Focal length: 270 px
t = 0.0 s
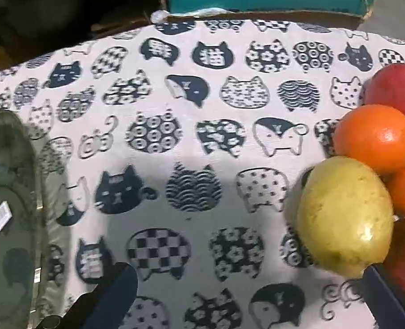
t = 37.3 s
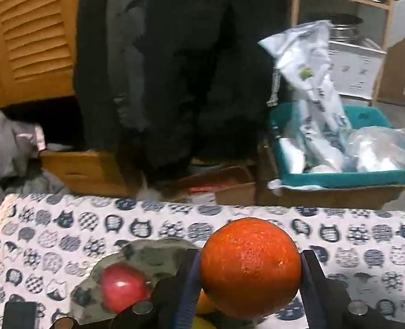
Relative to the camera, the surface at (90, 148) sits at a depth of 67.1 centimeters.
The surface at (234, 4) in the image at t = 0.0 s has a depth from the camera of 34.8 centimeters.
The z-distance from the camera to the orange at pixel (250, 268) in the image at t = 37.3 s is 9.3 centimeters.
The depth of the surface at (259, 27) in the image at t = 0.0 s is 24.5 centimeters.
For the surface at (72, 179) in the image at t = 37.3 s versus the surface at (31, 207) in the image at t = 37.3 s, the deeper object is the surface at (72, 179) in the image at t = 37.3 s.
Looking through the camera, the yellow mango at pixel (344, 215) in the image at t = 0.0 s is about 13.0 centimeters away.
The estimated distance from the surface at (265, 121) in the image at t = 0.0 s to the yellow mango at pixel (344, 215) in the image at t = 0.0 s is 11.1 centimeters.
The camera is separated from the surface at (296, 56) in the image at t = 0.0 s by 23.7 centimeters.
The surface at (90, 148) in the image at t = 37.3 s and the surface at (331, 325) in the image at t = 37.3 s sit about 69.9 centimeters from each other.
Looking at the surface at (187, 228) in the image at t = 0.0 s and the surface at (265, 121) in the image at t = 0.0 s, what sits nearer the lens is the surface at (187, 228) in the image at t = 0.0 s.
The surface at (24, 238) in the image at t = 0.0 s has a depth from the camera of 19.7 centimeters.
